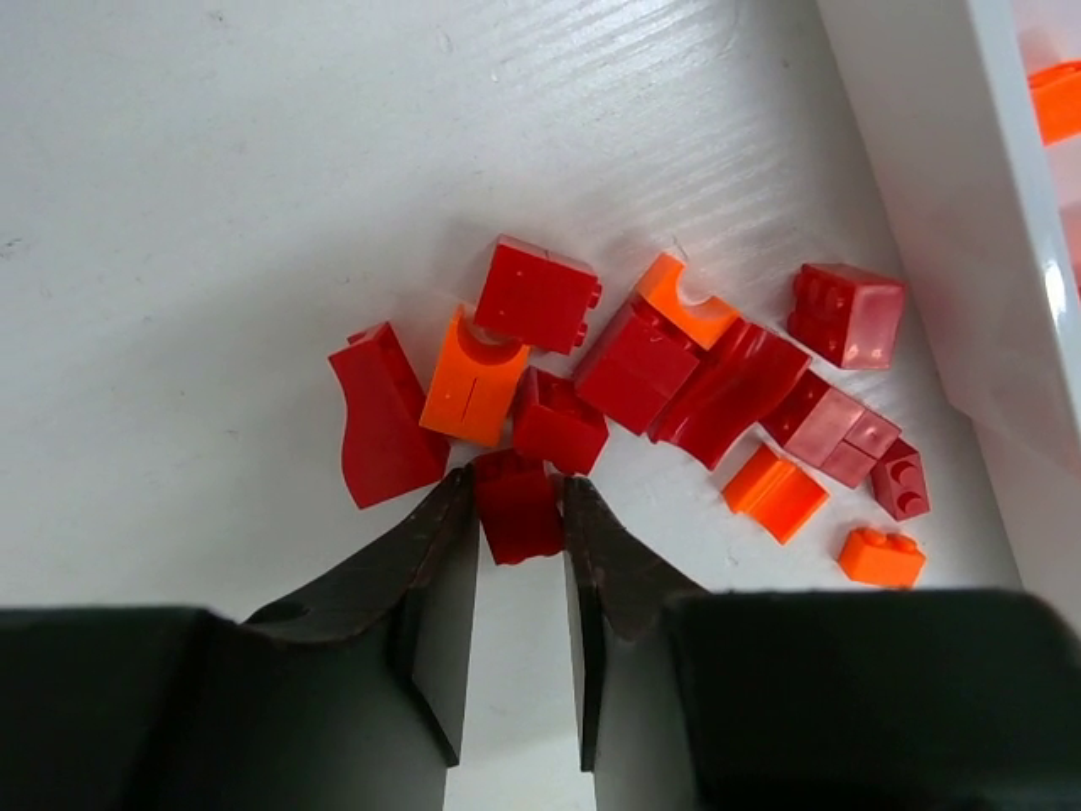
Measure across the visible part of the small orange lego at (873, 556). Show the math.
Real size ≈ 1.8 cm
Edge pixels: (841, 550), (922, 567)
Size in pixels = sqrt((922 - 841)^2 + (567 - 550)^2) = 83 px
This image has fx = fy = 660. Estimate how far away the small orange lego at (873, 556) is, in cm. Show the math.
Depth = focal length * real size / size in pixels = 660 * 1.8 / 83 = 14.3 cm
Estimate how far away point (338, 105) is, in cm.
12.2
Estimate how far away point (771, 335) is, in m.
0.126
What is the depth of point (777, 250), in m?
0.134
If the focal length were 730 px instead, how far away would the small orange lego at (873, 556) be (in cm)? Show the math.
Depth = focal length * real size / size in pixels = 730 * 1.8 / 83 = 15.8 cm
